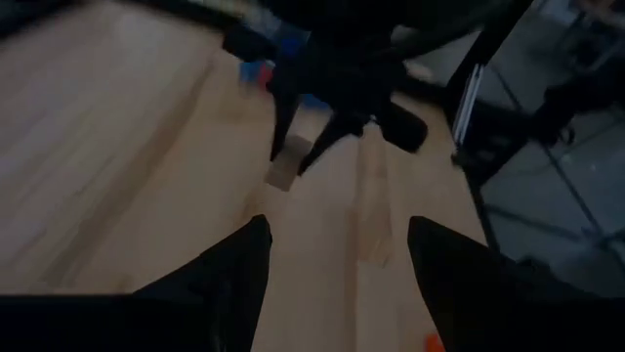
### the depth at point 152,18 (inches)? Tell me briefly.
23.1 inches or so.

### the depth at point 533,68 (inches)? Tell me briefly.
154.6 inches or so.

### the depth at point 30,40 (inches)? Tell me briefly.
17.6 inches or so.

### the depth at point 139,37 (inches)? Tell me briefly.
20.9 inches or so.

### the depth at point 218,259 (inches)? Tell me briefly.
2.8 inches or so.

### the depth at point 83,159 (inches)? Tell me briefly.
13.5 inches or so.

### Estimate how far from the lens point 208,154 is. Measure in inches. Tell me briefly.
Depth: 15.8 inches.

